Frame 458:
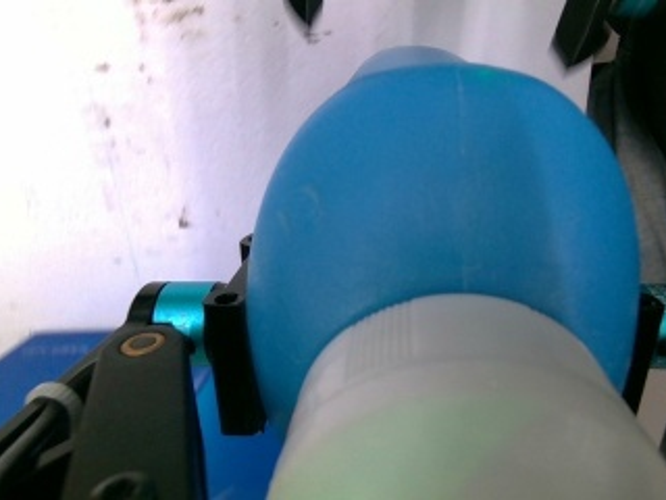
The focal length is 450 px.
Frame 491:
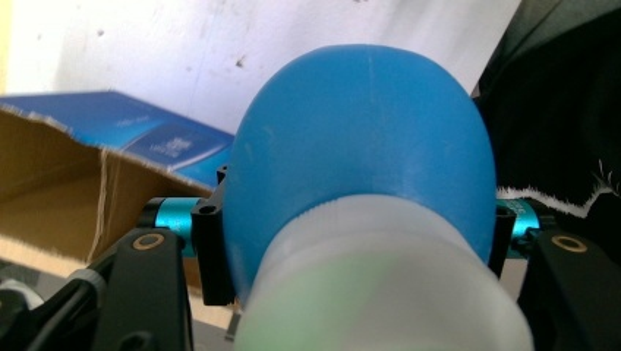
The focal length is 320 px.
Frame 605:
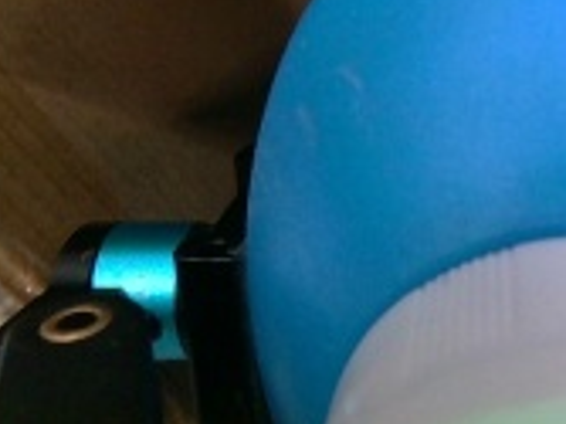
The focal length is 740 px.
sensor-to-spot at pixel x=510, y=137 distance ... 0.065 m.
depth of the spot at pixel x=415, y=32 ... 0.070 m.
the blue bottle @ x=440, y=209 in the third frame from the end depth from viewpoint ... 0.077 m.
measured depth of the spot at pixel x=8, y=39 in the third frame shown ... 0.105 m.
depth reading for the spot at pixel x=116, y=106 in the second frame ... 0.314 m.
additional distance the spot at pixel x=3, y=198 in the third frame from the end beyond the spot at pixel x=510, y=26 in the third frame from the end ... 0.069 m.
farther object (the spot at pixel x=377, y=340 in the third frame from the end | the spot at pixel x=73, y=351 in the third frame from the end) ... The spot at pixel x=73, y=351 in the third frame from the end.
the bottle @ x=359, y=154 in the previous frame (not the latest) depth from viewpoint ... 0.078 m.
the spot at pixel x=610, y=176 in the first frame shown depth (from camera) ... 0.080 m.
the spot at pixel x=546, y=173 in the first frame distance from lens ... 0.077 m.
